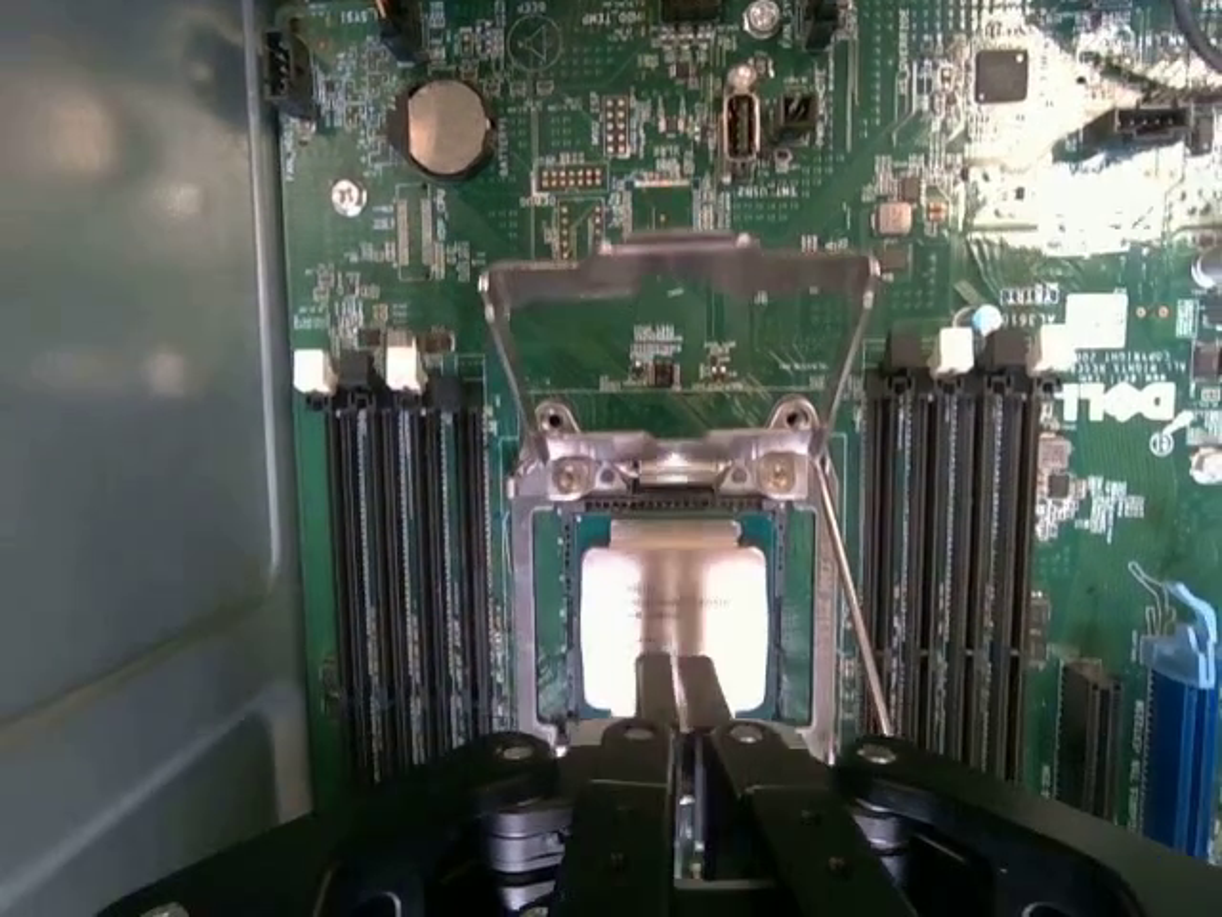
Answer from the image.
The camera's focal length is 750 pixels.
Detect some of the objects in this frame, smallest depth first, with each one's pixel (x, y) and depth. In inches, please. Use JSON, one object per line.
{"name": "black USB port", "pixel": [741, 111], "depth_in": 6.0}
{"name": "black square chip", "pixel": [1001, 75], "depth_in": 6.3}
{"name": "black memory slot", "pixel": [1007, 402], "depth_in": 6.4}
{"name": "black USB port", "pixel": [287, 69], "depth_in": 6.4}
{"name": "black memory slot", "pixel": [1026, 402], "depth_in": 6.4}
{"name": "black memory slot", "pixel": [942, 400], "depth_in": 6.4}
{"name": "blue connector", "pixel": [1184, 696], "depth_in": 6.4}
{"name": "black memory slot", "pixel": [961, 405], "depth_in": 6.4}
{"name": "green motherboard", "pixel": [1024, 447], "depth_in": 6.5}
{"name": "black memory slot", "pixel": [881, 446], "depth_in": 6.6}
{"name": "metal CPU socket bracket", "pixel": [560, 465], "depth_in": 6.7}
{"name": "black memory slot", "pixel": [342, 425], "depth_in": 6.8}
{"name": "black memory slot", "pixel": [974, 723], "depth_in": 6.8}
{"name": "black memory slot", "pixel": [422, 434], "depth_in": 6.8}
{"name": "black memory slot", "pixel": [913, 717], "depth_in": 6.8}
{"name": "black memory slot", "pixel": [384, 478], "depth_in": 6.9}
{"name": "black memory slot", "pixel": [470, 447], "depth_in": 6.9}

